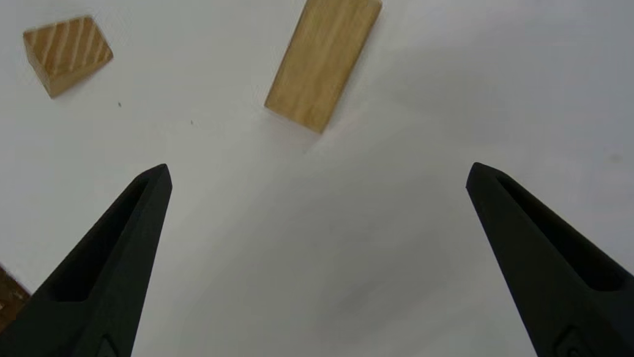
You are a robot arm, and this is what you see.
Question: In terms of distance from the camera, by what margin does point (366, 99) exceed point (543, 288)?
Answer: 0.111 m.

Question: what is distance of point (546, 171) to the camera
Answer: 0.200 m.

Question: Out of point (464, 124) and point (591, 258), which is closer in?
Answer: Point (591, 258).

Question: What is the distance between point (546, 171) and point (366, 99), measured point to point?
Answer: 0.095 m.

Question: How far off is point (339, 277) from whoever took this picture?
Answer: 0.224 m.

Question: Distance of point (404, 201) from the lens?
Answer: 0.210 m.

